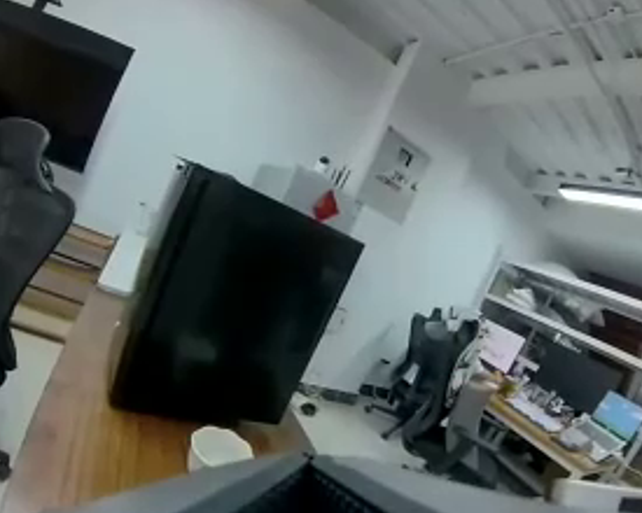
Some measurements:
Query: What is the distance between the camera and the surface at x=517, y=17?
Result: 179 cm
Query: What is the distance between the camera and the surface at x=629, y=206?
Result: 216 cm
Query: What is the distance between the camera and the surface at x=428, y=101?
Result: 257 cm
Query: What is the distance between the camera and the surface at x=150, y=257?
Result: 60 cm
Query: What is the distance between the camera and the surface at x=482, y=17?
Result: 195 cm
Query: What is the distance between the camera and the surface at x=40, y=199?
Result: 86 cm
